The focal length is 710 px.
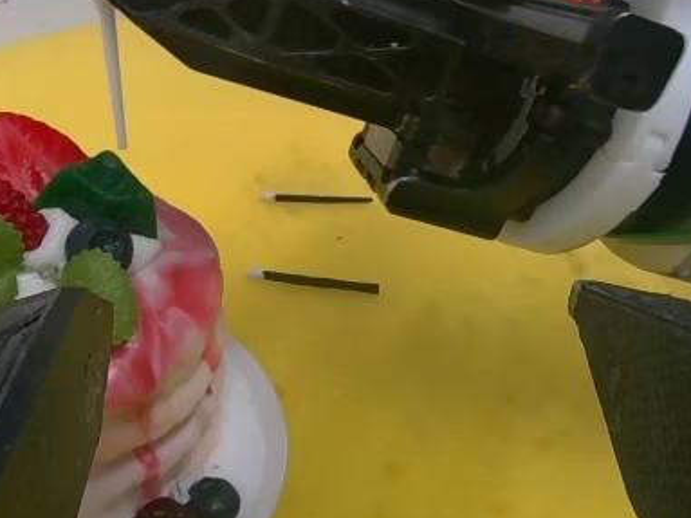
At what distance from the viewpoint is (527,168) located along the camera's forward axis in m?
0.144

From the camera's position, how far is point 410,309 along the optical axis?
0.923 ft

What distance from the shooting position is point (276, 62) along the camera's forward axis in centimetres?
13.4

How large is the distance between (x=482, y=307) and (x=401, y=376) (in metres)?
0.059

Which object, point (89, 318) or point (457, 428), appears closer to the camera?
point (89, 318)

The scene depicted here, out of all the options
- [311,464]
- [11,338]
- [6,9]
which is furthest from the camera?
[6,9]

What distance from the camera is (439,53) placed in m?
0.135

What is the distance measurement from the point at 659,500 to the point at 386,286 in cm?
20.9

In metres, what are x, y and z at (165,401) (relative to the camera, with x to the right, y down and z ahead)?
(-0.040, 0.031, 0.153)

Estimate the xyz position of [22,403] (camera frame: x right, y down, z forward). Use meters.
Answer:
(-0.030, 0.013, 0.063)

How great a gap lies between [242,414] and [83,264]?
0.080m

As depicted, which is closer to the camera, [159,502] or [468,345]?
[159,502]

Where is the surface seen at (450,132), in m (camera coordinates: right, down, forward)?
(0.020, -0.025, 0.143)

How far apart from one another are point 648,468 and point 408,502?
13.0 centimetres

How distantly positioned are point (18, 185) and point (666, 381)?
0.127 meters

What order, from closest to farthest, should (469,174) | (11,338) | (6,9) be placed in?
1. (11,338)
2. (469,174)
3. (6,9)

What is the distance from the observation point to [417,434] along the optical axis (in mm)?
228

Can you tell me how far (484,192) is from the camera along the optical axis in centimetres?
14.9

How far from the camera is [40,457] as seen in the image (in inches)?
2.59

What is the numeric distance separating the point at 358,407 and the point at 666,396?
0.157 m

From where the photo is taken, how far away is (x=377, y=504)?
8.03 inches

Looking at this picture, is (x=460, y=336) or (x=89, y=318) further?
(x=460, y=336)

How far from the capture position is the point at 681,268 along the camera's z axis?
181mm
